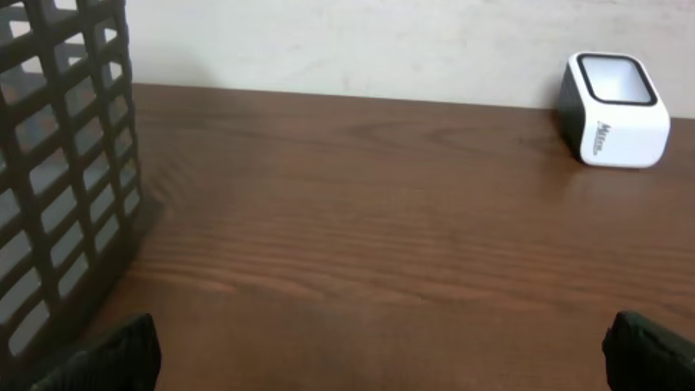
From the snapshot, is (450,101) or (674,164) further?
(450,101)

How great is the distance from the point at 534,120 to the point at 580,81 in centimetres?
9.3

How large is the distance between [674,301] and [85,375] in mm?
367

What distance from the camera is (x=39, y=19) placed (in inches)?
8.30

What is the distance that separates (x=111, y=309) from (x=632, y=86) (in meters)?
0.510

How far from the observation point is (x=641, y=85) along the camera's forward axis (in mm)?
461

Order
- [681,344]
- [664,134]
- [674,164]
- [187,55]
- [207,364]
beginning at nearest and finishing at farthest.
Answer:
[681,344] → [207,364] → [664,134] → [674,164] → [187,55]

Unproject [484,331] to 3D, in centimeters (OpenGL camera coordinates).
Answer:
(8.8, -8.7, -29.8)

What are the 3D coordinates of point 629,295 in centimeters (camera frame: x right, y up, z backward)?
(20.2, -7.1, -32.2)

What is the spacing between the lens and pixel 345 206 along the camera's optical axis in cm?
40.6

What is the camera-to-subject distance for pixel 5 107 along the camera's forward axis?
19.7 cm

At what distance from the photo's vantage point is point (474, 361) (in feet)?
0.921

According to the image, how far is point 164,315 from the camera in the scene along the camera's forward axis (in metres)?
0.310

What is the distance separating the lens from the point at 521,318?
0.307m

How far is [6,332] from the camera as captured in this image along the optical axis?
0.745 ft

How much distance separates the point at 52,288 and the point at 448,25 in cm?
45.9

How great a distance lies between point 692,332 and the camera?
0.971 feet

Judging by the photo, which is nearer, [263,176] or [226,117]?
[263,176]

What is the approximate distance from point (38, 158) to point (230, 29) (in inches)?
14.79

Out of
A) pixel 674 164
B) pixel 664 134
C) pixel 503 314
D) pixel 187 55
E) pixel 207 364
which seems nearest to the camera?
pixel 207 364

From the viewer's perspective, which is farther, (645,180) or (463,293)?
(645,180)

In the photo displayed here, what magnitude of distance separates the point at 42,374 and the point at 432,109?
53.5 centimetres

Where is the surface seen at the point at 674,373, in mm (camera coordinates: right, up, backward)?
(52, -28, -72)
